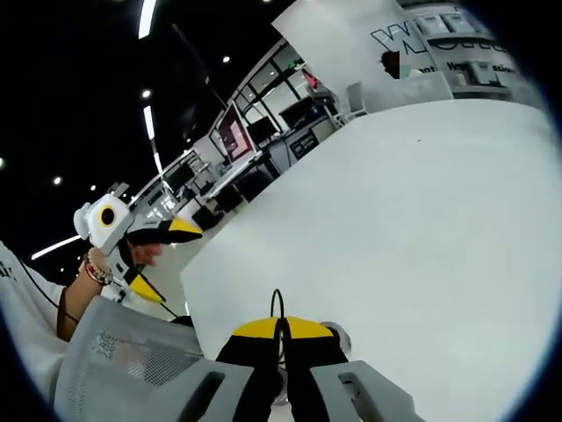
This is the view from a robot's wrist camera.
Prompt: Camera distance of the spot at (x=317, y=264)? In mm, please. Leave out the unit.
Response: 239

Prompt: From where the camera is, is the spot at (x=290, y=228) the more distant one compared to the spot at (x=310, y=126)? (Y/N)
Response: N.

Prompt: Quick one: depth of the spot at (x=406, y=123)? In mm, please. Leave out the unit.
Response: 464

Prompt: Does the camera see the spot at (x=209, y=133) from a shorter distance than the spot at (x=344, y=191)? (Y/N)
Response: N.

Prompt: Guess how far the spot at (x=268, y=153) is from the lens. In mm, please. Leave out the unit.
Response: 774

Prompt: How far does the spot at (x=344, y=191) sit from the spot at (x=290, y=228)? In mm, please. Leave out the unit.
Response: 129

